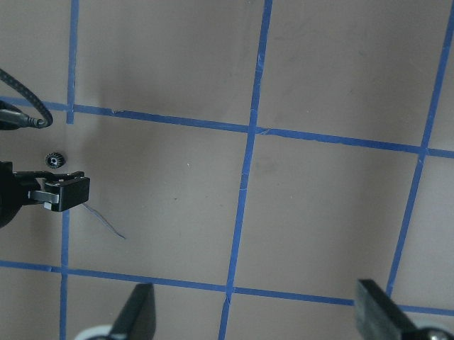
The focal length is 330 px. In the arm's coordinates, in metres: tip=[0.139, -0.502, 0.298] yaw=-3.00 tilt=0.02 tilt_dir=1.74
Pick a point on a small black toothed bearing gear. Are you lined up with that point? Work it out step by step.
Small black toothed bearing gear: pixel (55, 161)
Going straight down, the gripper lands at: (237, 183)
Error right in the image ≈ -0.247 m
Error up in the image ≈ 0.036 m
Image right, in the arm's axes = (cos(yaw), sin(yaw)) = (cos(-3.00), sin(-3.00)) = (-0.990, -0.141)
Image up, in the arm's axes = (-sin(yaw), cos(yaw)) = (0.141, -0.990)
Move = error right * image right + error up * image up = -0.247 * (-0.990, -0.141) + 0.036 * (0.141, -0.990) = (0.250, -0.001) m
Target = tip + move = (0.139, -0.502) + (0.250, -0.001) = (0.389, -0.503) m
Length of the move = sqrt(0.250^2 + (-0.001)^2) = 0.250 m
Lined up (within 0.02 m)? 0.250 >= 0.02, so no
